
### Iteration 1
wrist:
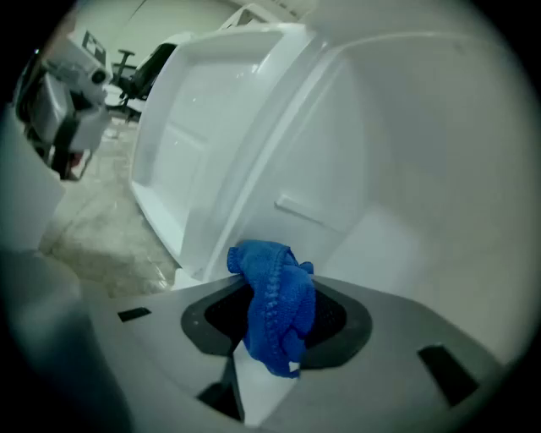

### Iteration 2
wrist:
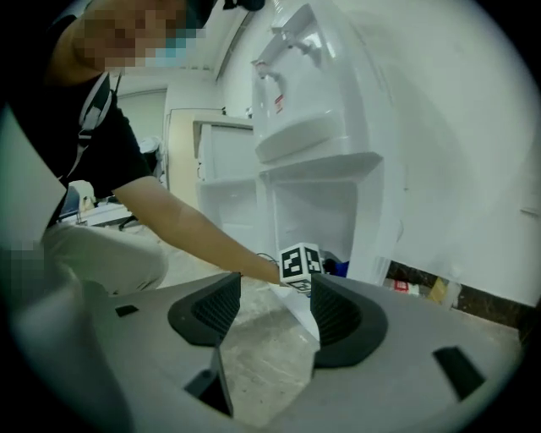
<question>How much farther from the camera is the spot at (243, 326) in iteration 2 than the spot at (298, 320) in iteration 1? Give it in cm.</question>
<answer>21.8</answer>
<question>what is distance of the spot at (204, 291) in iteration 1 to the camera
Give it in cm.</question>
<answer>7.0</answer>
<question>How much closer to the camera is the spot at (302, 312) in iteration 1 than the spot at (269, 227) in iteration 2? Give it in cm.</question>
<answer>30.7</answer>
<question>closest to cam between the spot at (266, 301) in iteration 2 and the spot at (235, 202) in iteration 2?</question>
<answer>spot at (266, 301) in iteration 2</answer>
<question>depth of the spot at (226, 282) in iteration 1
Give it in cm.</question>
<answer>8.4</answer>
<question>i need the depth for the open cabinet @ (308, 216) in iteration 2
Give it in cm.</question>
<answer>41.4</answer>
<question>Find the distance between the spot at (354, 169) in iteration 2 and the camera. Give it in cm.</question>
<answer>14.7</answer>
